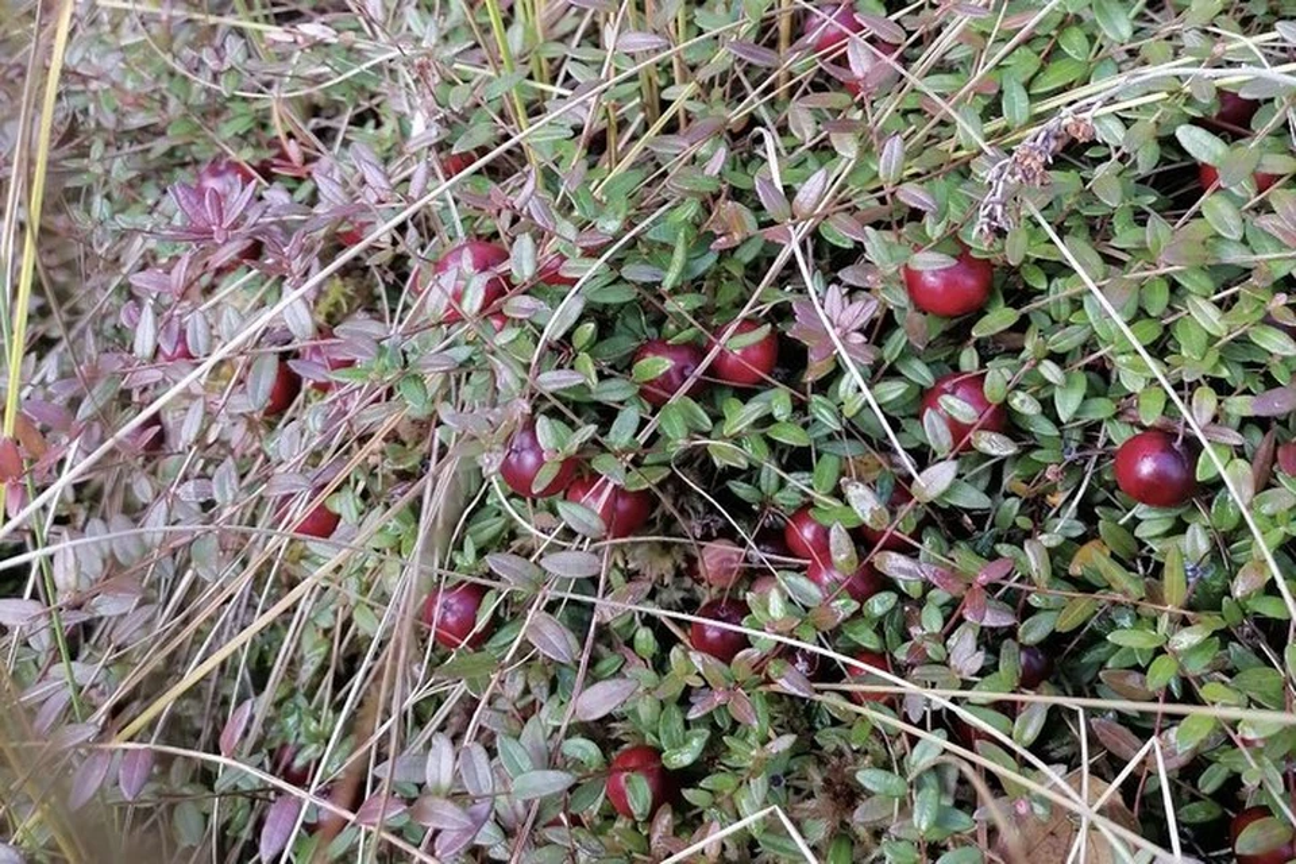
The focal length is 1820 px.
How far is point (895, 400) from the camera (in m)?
0.262
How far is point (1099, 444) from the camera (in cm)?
25.8
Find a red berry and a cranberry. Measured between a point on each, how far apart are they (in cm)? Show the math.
Red berry: pixel (952, 286), depth ≈ 25.6 cm
Cranberry: pixel (1156, 470), depth ≈ 24.6 cm
Gap across the image ≈ 3.6 cm
Depth gap = 25.6 − 24.6 = 1.0 cm
Straight-line distance = √(gap across the image² + depth gap²) = √(3.6² + 1.0²) = 3.7 cm
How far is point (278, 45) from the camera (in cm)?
32.0
